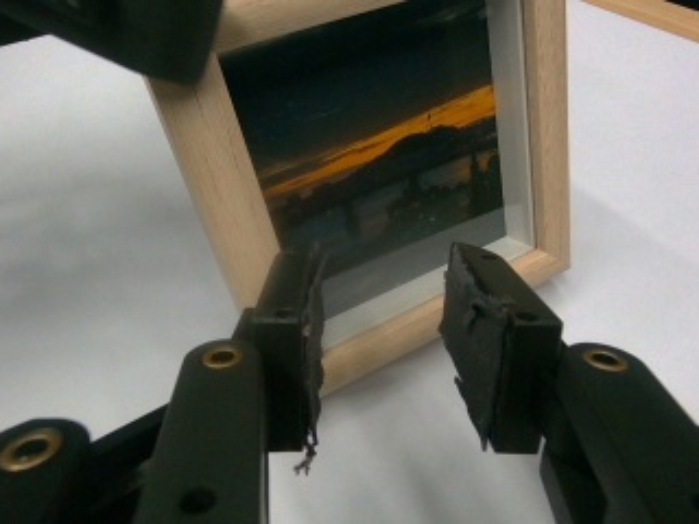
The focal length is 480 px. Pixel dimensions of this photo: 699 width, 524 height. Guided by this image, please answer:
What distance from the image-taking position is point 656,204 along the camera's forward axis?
22.0cm

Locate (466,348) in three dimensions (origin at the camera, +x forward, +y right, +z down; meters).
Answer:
(0.091, 0.022, 0.016)

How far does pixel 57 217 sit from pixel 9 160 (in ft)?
0.230

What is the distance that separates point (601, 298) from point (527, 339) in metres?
0.135

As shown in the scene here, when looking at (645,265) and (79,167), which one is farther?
(79,167)

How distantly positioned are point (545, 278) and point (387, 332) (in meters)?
0.066

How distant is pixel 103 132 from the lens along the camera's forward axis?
11.03 inches

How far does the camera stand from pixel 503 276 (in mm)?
89

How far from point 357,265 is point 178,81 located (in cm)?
8.1

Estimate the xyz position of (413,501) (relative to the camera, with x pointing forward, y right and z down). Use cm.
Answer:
(14.2, 1.9, 7.1)

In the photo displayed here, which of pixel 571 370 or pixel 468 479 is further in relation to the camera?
pixel 468 479

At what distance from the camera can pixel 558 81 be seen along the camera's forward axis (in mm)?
145

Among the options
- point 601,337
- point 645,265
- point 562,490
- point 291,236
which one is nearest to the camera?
point 562,490

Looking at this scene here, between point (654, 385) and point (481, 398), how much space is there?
1.06 inches

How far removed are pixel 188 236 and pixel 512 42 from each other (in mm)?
155

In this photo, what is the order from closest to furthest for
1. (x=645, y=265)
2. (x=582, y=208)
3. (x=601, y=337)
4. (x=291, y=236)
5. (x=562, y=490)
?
(x=562, y=490)
(x=291, y=236)
(x=601, y=337)
(x=645, y=265)
(x=582, y=208)

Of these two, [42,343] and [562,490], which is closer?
[562,490]

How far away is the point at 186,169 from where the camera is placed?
0.094 m

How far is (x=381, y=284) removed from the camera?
0.162 metres

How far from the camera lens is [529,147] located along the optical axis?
0.527 ft

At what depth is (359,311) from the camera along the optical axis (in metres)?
0.160

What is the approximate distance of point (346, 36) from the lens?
10.9 cm

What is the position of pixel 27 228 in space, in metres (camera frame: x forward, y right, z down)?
(0.226, -0.157, -0.017)
